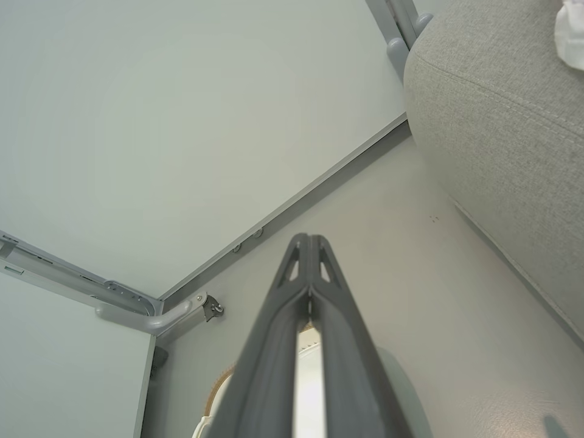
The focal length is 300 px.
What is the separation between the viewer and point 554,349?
36.8cm

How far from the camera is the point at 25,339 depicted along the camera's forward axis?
1.996 ft

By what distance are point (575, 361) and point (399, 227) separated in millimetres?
341

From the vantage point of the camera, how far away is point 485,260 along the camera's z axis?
1.579ft

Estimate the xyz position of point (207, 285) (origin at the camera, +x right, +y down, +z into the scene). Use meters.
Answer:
(-0.273, 0.216, 0.976)

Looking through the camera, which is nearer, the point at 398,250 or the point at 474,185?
the point at 474,185

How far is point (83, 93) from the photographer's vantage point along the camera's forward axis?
0.56 metres

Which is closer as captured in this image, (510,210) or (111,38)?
(510,210)

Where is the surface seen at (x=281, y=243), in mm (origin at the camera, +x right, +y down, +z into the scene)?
(-28, 68, 850)

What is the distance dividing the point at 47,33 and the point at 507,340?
0.87 metres

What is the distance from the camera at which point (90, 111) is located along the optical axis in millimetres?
585

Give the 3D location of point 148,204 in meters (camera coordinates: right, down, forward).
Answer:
(-0.353, -0.037, 0.739)

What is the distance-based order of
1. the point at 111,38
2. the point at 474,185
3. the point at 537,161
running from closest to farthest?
the point at 537,161, the point at 474,185, the point at 111,38

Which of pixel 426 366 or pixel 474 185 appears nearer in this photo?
pixel 474 185

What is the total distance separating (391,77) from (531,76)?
47.6 cm

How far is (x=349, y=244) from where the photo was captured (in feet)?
2.25

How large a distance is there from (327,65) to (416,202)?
0.34 metres

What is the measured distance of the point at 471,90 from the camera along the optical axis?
262mm

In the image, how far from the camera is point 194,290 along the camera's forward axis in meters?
1.00

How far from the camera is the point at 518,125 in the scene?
0.713 ft

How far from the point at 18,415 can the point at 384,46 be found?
995 mm

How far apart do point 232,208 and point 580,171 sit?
27.43 inches

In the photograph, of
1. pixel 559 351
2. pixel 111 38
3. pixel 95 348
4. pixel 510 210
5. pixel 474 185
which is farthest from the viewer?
pixel 95 348
